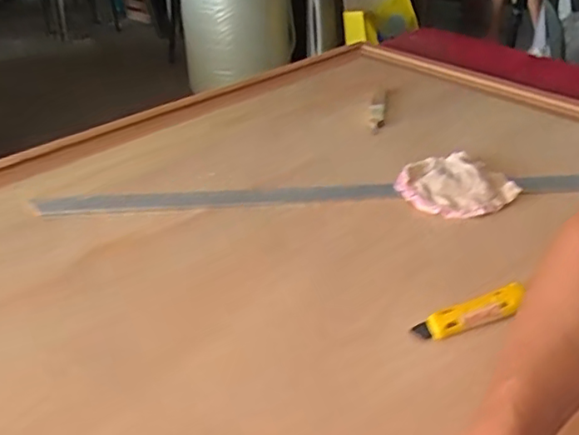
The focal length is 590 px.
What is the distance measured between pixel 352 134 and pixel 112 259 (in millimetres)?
475

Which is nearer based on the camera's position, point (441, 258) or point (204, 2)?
point (441, 258)

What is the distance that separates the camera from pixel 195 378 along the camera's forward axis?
606mm

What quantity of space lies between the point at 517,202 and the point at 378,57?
2.004ft

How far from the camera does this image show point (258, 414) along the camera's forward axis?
0.564 metres

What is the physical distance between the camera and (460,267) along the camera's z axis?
2.361ft

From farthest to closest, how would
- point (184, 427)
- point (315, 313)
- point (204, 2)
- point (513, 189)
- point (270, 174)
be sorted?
point (204, 2) > point (270, 174) > point (513, 189) > point (315, 313) > point (184, 427)

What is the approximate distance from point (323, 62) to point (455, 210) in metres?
0.613

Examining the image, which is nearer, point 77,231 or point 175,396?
point 175,396

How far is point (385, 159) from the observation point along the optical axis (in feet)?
3.212

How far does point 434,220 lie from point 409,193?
0.210 feet

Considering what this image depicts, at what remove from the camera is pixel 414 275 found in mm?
723

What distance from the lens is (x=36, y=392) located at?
0.598 metres

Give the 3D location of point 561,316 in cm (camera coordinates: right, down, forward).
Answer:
(17.4, 6.3, 37.5)

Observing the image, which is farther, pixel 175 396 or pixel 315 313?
pixel 315 313

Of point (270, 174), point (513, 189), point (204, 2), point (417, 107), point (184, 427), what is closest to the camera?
point (184, 427)

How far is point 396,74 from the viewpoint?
1224 mm

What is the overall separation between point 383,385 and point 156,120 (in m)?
0.705

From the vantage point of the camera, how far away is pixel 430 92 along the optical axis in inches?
45.88

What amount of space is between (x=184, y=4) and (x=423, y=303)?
236.4cm

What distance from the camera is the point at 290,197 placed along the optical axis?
2.838 feet

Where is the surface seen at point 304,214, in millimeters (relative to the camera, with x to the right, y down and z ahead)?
(21, -4, 832)

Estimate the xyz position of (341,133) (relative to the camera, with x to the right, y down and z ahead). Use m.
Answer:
(0.091, -0.147, 1.030)
